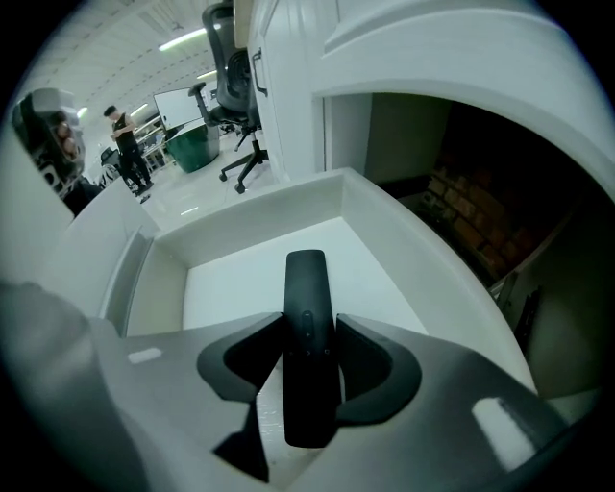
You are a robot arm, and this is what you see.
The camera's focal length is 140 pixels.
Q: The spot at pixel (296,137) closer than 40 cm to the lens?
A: Yep
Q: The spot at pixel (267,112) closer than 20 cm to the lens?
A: Nope
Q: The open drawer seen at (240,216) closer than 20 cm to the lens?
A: Yep
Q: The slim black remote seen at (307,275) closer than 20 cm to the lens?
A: Yep
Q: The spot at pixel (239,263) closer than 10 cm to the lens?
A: Nope
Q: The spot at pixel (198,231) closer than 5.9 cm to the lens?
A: Nope
